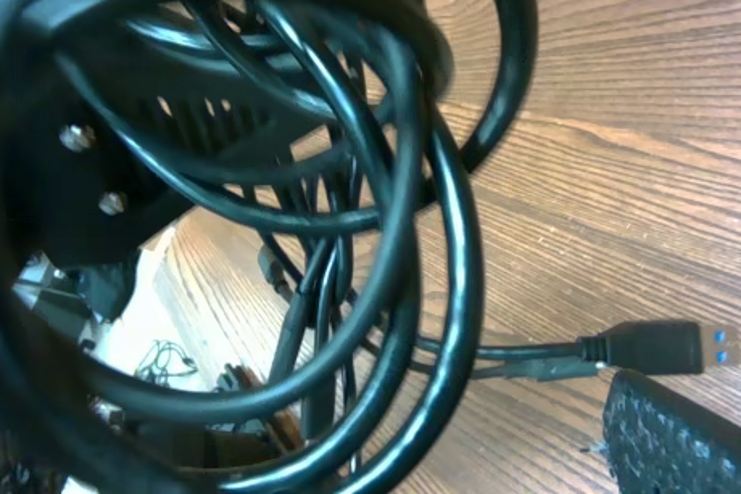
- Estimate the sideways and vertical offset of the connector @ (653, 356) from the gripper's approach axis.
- right: 16.5 cm; down: 12.7 cm
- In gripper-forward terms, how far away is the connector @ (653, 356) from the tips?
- ~15.6 cm
